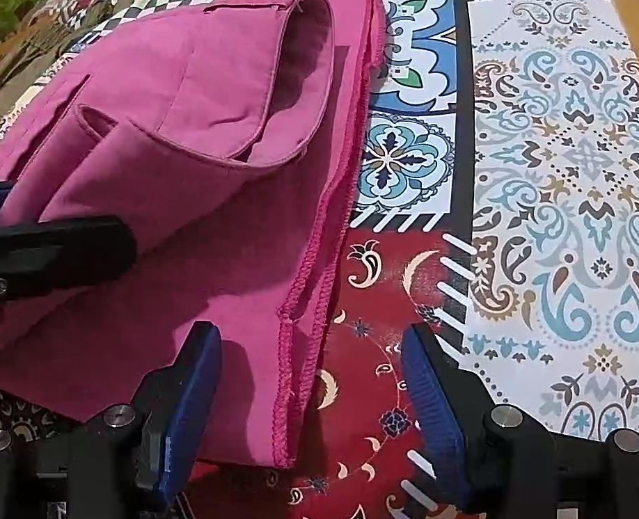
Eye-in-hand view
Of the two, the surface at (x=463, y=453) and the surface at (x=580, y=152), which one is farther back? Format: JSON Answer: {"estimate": "surface at (x=580, y=152)"}
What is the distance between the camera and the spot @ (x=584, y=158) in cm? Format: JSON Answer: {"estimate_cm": 15.6}
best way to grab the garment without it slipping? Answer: pinch a thick folded edge
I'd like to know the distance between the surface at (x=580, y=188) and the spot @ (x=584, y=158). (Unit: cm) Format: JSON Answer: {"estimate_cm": 1.6}
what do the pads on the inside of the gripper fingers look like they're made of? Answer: They look like ridged blue rubber or soft plastic.
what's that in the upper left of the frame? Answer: It's a folded pink garment with stitched seams and what looks like a pocket.
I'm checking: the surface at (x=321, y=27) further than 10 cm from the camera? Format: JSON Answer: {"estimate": true}
